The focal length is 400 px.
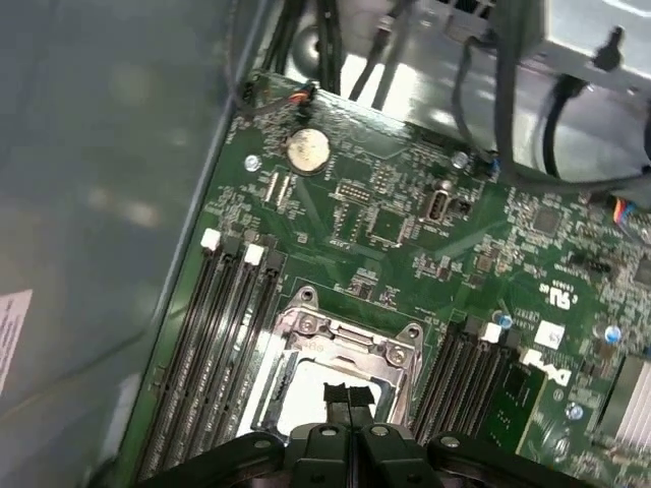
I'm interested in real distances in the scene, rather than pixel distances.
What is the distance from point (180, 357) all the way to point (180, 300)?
0.03 m

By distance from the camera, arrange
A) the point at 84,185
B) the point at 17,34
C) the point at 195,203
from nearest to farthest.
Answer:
1. the point at 17,34
2. the point at 84,185
3. the point at 195,203

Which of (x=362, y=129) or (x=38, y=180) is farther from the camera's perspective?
(x=362, y=129)

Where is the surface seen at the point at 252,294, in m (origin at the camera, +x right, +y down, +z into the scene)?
(-0.036, 0.022, 0.198)

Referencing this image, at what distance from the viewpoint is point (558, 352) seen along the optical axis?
0.672 feet

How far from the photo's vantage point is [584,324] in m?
0.20

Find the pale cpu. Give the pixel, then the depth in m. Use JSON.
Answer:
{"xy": [300, 402], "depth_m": 0.195}

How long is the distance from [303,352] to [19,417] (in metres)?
0.11

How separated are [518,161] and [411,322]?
103mm

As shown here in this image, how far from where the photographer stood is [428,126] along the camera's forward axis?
0.690 feet

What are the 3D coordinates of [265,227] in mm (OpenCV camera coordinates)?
(-29, -11, 199)

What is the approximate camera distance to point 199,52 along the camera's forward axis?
0.14m

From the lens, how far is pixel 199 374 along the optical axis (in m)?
0.20

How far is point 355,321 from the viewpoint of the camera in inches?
7.97

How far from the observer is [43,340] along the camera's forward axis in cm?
10.9

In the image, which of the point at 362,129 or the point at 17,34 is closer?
the point at 17,34

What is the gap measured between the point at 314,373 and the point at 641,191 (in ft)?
0.65

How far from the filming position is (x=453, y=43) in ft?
0.68
